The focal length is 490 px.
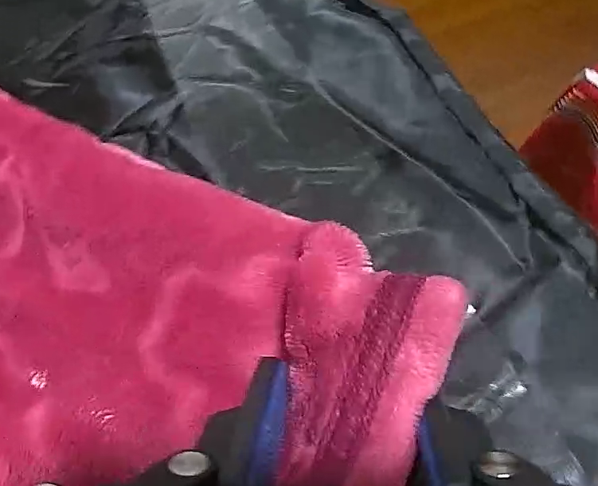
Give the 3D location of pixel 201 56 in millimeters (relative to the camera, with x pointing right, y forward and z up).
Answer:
(-48, 219, 88)

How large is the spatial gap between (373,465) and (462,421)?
20 mm

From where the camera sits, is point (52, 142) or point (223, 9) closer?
point (52, 142)

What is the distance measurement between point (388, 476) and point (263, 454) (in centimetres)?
2.8

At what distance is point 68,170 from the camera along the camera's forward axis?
0.550ft

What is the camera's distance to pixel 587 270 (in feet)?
0.44

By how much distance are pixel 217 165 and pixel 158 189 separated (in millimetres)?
36

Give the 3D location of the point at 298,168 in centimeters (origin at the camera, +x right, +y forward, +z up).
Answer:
(0.0, 17.6, 2.7)

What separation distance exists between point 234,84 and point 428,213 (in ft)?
0.34

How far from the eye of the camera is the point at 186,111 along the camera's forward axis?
205 mm

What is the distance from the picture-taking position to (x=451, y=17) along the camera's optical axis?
3.968 ft

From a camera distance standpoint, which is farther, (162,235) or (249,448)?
(162,235)

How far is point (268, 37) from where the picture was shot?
21.0cm

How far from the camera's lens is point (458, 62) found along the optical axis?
114.3 centimetres

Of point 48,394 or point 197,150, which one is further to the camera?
point 197,150

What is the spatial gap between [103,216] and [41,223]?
2.9 cm

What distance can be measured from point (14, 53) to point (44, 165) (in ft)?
0.56

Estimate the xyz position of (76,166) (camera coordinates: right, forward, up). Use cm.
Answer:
(-8.3, 16.7, 2.8)

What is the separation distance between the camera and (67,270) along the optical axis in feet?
0.50

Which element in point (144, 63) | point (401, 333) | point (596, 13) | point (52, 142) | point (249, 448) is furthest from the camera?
point (596, 13)

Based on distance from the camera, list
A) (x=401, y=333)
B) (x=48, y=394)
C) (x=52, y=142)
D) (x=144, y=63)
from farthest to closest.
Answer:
(x=144, y=63) > (x=52, y=142) > (x=48, y=394) > (x=401, y=333)

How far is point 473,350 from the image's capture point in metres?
0.13

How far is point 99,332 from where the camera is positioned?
0.14 m
